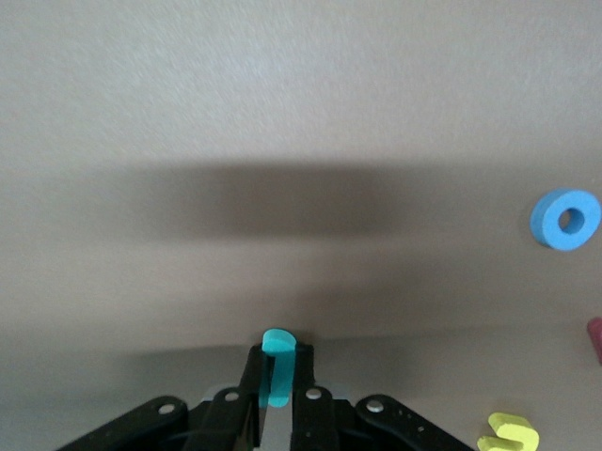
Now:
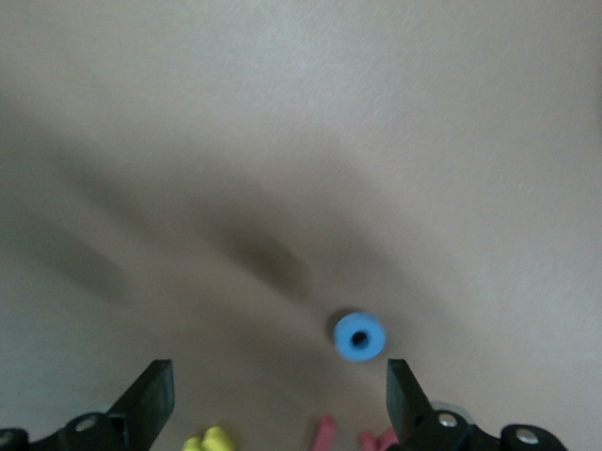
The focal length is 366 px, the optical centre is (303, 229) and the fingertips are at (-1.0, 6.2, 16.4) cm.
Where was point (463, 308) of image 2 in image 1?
out of view
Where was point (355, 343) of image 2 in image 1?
[565, 228]
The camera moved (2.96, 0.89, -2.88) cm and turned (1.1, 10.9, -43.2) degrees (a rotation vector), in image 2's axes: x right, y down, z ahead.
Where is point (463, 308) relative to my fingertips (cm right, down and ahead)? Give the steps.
In image 1: out of view, so can't triangulate
Estimated depth ≈ 19.2 cm
Right of the camera = (x − centre x) × depth ÷ focal length = (463 − 303) × 19.2 ÷ 366 = 8.4 cm
Down from the camera = (y − centre y) × depth ÷ focal length = (308 − 229) × 19.2 ÷ 366 = 4.1 cm
From the fingertips = (right, down, depth) − fingertips = (8.4, 4.1, 19.2) − (-1.0, 6.2, 16.4) = (9.4, -2.1, 2.8) cm
Between the fingers? no
